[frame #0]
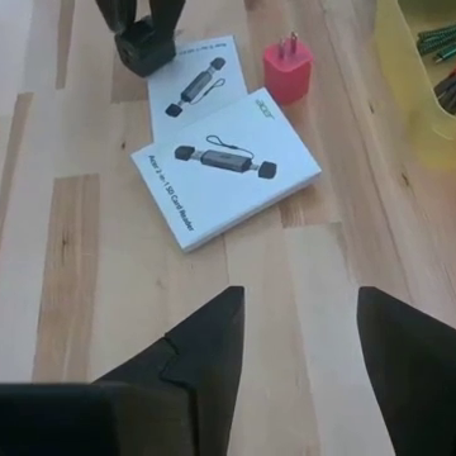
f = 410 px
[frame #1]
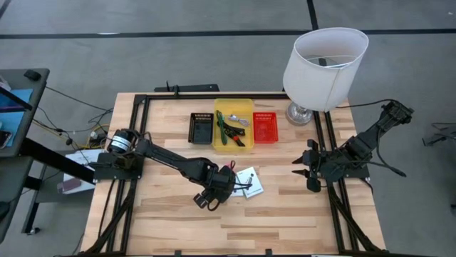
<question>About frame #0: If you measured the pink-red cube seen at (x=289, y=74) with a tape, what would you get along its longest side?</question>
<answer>55 mm</answer>
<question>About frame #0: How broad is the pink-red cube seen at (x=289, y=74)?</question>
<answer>39 mm</answer>
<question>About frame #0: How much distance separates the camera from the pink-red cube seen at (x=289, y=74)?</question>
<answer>331 mm</answer>
